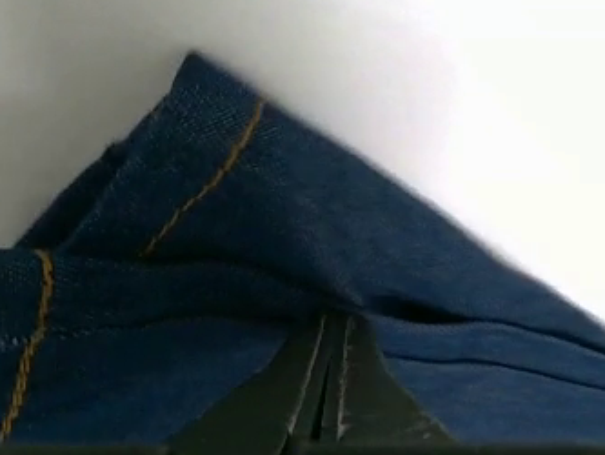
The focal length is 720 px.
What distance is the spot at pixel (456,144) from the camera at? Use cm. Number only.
13.4
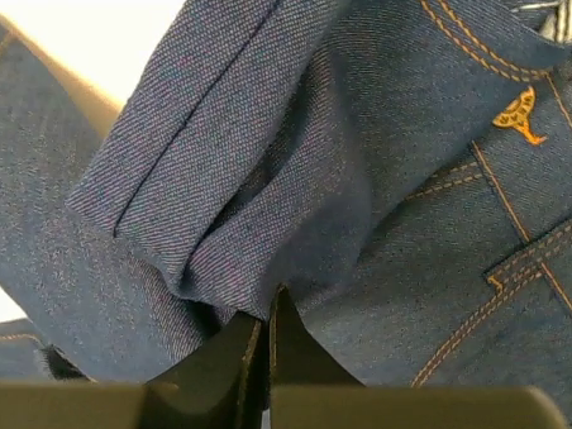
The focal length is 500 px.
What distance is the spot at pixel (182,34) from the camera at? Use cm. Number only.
12.3
